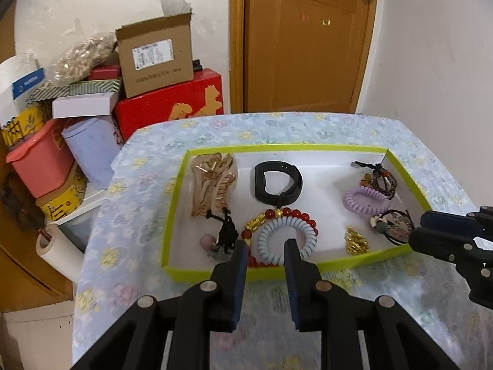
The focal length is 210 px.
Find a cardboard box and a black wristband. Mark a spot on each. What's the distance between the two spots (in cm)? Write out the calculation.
Cardboard box: pixel (154, 50), depth ≈ 48.0 cm
Black wristband: pixel (289, 196), depth ≈ 21.5 cm
Difference across the image ≈ 57.9 cm
Depth difference = 48.0 − 21.5 = 26.5 cm
Distance = √(difference across the image² + depth difference²) = √(57.9² + 26.5²) = 63.7 cm
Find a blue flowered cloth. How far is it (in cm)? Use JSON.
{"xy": [266, 360], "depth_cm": 11.9}
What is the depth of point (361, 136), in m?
0.346
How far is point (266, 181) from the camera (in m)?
0.249
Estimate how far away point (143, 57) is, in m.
0.476
